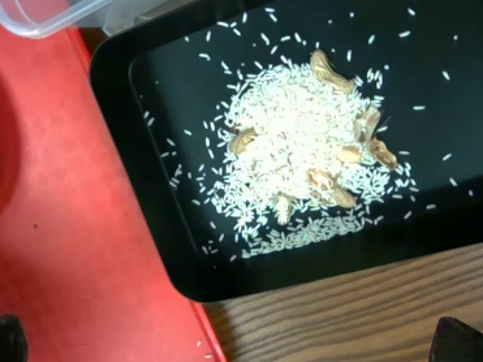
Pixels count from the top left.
**Do I correct left or right to get aligned with the red rectangular serving tray at (56, 264)?**
Left

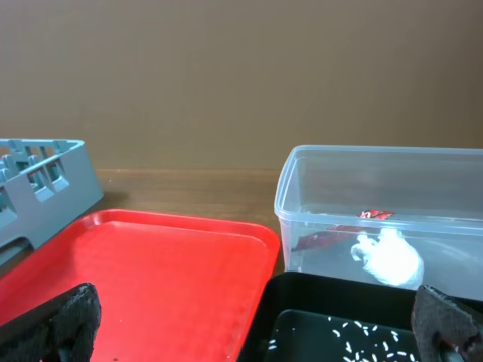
**Do I correct left or right to get aligned with the red rectangular serving tray at (176, 269)?**
Left

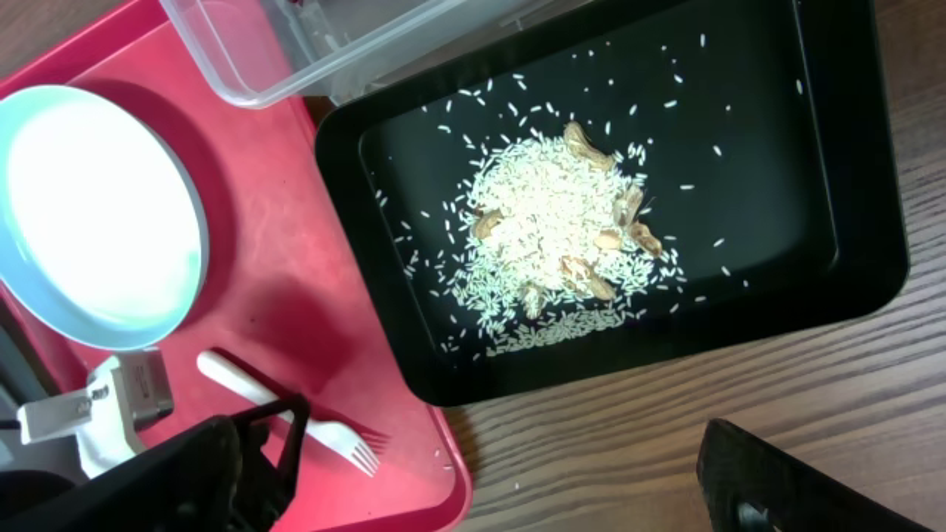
**Do I correct left or right to get aligned with the red rectangular serving tray at (284, 311)?**
Left

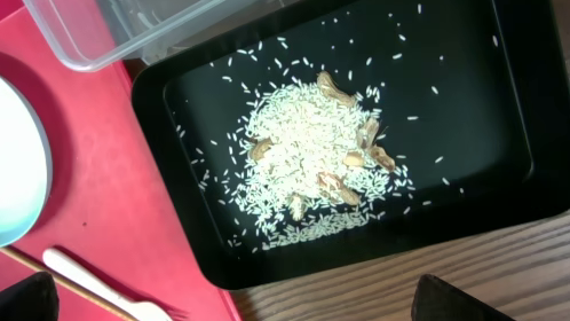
**Do I correct left or right to get aligned with the shallow black rectangular tray at (496, 123)?**
Right

